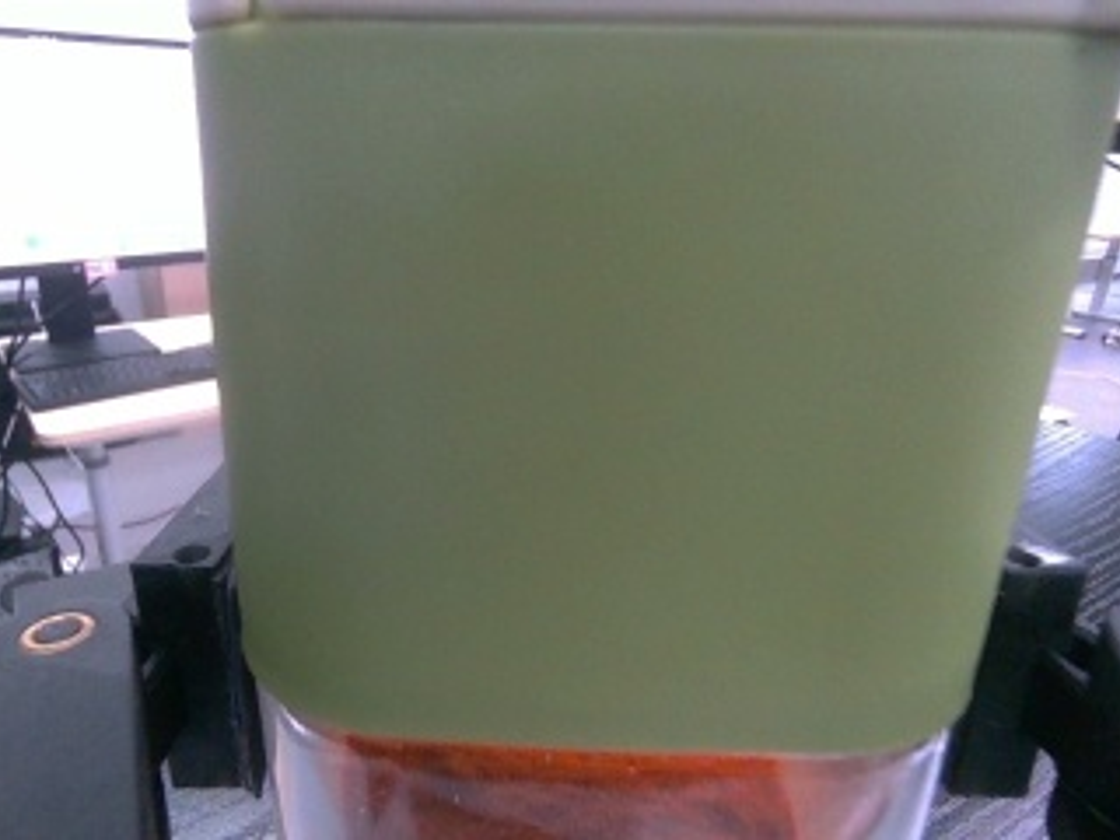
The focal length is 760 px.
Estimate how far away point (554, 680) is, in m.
0.06
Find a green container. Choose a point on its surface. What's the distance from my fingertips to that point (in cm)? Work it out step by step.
Where the fingertips would meet: pixel (560, 464), depth ~ 11.2 cm
Green container: pixel (642, 264), depth ~ 5.2 cm
Forward = object depth - fingertip depth = 5.2 - 11.2 = -6.0 cm
Right of the fingertips ~ 0.0 cm
Down from the fingertips ~ -1.7 cm
Total distance = sqrt(forward**2 + right**2 + down**2) = sqrt((-6.0)**2 + 0.0**2 + (-1.7)**2) = 6.2 cm
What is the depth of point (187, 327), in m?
1.45
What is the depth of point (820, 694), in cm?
6.2
